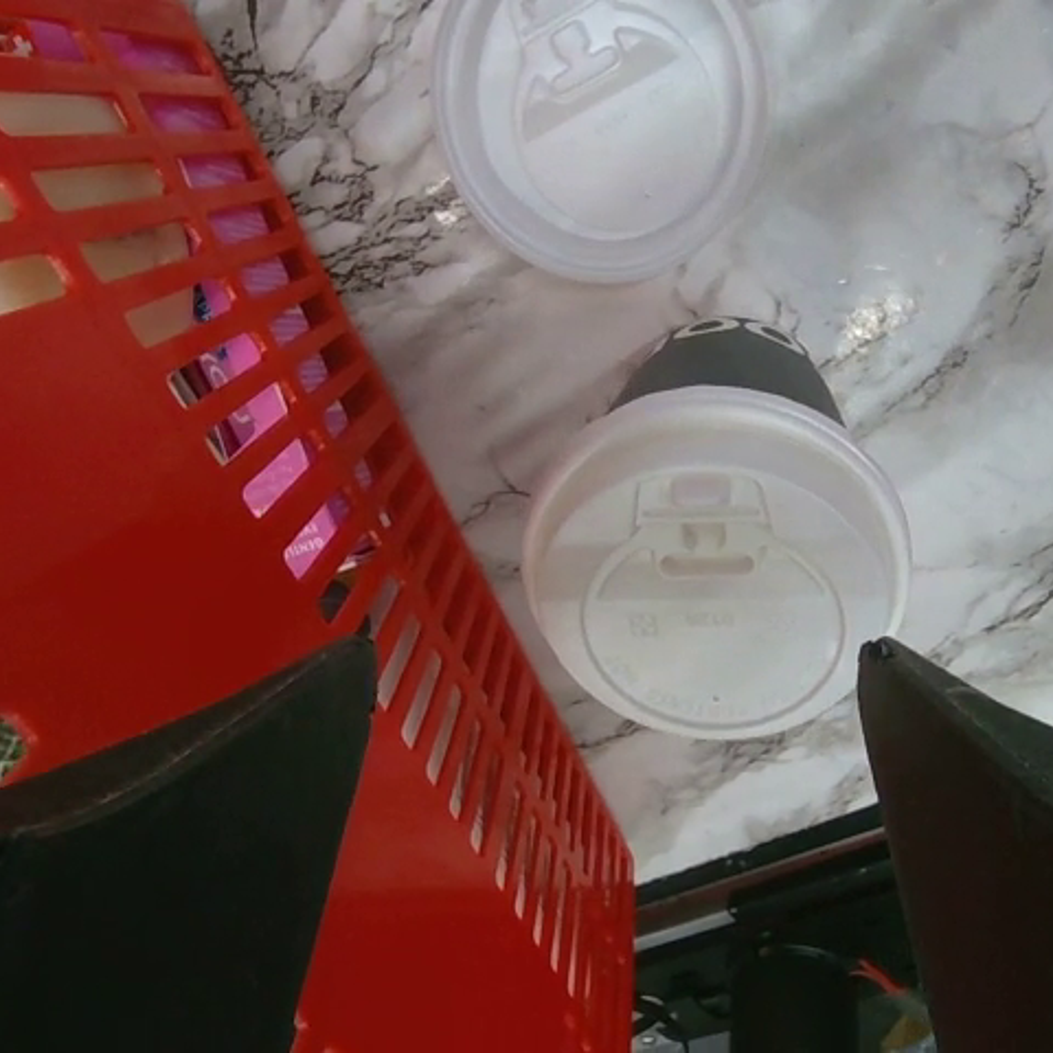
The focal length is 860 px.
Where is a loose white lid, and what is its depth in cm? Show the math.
Pixel: (595, 121)
Edge pixels: (439, 142), (762, 142)
Size in pixels = 762 - 439 = 323 px
True size ≈ 9.4 cm
Distance = focal length · true size / size in pixels = 860 · 9.4 / 323 = 25.0 cm
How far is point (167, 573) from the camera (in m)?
0.171
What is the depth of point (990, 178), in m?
0.245
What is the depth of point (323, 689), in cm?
12.3
